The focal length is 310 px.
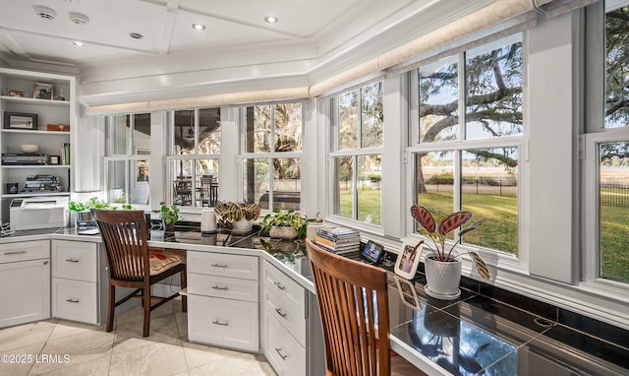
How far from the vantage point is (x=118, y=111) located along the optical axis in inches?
128

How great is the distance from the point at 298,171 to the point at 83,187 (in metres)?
2.38

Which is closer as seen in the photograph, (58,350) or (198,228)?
(58,350)

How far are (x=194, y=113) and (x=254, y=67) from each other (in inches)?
33.5

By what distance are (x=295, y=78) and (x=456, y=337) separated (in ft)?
7.46

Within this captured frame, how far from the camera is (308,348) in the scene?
1688 mm

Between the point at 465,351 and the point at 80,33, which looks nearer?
the point at 465,351

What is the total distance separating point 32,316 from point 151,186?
1.46 meters

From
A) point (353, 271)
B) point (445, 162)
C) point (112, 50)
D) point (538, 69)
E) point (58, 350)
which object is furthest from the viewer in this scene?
point (112, 50)

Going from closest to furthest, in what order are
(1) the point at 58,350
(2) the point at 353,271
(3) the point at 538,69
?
(2) the point at 353,271, (3) the point at 538,69, (1) the point at 58,350

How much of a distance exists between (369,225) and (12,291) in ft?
9.88

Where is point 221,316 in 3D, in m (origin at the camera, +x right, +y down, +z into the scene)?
(-0.68, 0.94, 2.28)

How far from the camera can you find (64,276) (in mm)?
2707

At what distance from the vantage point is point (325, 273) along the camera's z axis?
115 centimetres

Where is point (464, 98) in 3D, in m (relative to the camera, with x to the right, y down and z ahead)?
(0.81, -0.48, 1.69)

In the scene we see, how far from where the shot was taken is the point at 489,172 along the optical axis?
1679 millimetres

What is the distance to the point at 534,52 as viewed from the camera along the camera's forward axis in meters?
1.27

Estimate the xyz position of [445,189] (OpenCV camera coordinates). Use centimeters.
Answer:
(82, 1, 194)

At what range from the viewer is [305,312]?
1680mm

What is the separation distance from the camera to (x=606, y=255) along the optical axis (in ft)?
3.76

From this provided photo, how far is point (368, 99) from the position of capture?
236 cm

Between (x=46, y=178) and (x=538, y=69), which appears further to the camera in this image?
(x=46, y=178)

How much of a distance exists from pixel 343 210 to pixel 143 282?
1.66m
